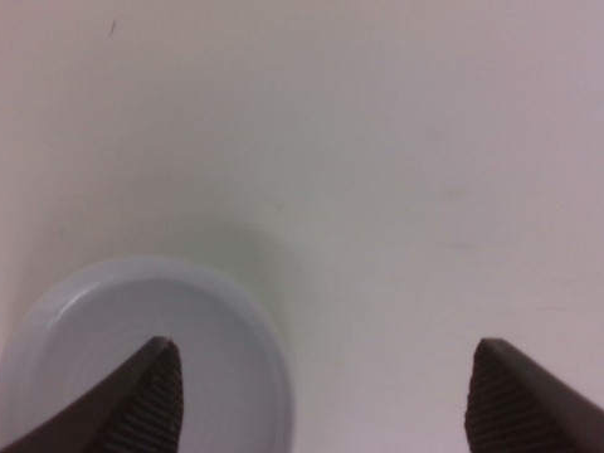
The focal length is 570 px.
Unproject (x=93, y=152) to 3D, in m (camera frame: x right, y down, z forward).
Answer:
(-0.137, -0.048, 0.370)

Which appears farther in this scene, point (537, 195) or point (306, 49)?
point (306, 49)

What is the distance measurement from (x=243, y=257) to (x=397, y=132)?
4.79 inches

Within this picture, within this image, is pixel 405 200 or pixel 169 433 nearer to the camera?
pixel 169 433

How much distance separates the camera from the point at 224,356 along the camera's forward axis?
0.340m

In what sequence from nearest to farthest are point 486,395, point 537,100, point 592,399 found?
point 486,395 < point 592,399 < point 537,100

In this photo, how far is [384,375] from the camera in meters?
0.332

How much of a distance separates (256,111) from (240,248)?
0.088 metres

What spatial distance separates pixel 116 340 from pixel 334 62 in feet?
0.720

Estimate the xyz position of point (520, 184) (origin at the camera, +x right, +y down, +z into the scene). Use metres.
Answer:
(0.128, -0.025, 0.339)

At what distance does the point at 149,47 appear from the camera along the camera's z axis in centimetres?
37.5

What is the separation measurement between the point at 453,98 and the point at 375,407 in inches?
7.47

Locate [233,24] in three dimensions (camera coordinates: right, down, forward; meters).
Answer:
(-0.045, -0.131, 0.370)

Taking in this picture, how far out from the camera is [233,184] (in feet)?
1.171

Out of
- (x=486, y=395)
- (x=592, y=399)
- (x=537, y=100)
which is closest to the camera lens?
(x=486, y=395)

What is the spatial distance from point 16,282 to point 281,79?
21.5 centimetres

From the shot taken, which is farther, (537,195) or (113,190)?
(113,190)

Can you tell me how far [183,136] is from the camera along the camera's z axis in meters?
0.365

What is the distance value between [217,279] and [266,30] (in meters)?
0.163

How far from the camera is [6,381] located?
35.1cm

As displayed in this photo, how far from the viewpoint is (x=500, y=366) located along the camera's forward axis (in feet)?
0.341

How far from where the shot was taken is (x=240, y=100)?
36.4 centimetres

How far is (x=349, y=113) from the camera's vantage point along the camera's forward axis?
35.5 cm
